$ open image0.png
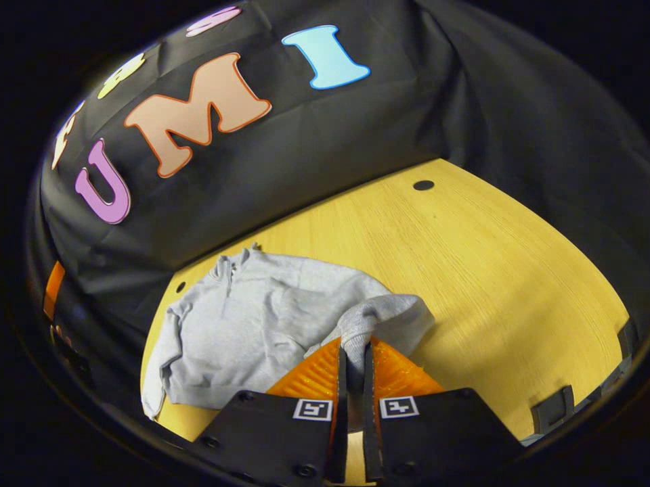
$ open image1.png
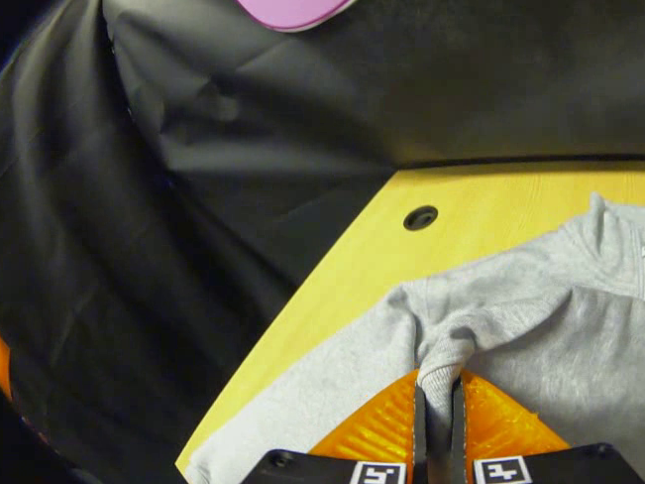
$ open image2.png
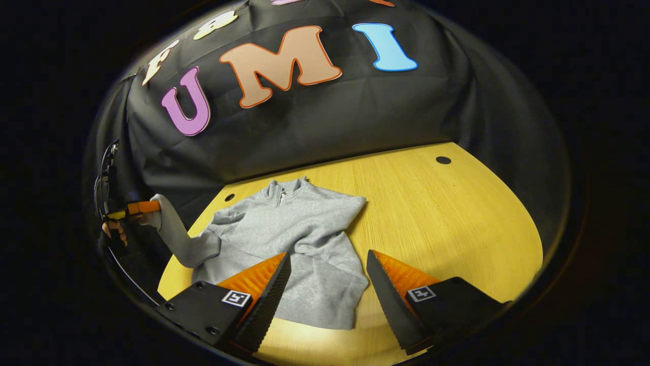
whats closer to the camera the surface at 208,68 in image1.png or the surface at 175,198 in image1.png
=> The nearer one is the surface at 208,68 in image1.png.
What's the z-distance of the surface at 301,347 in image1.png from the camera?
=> 419 mm.
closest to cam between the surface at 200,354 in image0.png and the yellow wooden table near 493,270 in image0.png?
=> That would be the yellow wooden table near 493,270 in image0.png.
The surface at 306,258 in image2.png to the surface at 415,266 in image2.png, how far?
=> It's about 215 mm.
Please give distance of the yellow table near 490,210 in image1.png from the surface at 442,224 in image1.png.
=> Straight line: 75 mm.
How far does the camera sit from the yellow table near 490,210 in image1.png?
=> Roughly 386 mm from the viewpoint.
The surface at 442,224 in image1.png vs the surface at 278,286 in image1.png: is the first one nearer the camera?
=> Yep
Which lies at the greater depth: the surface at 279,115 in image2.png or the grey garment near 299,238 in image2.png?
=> It would be the surface at 279,115 in image2.png.
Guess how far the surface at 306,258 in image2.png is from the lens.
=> Depth: 305 mm.
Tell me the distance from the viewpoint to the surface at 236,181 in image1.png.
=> Estimated at 635 mm.
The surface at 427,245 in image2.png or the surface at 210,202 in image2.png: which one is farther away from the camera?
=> That would be the surface at 210,202 in image2.png.
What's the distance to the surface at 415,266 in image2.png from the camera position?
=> 230 mm, roughly.
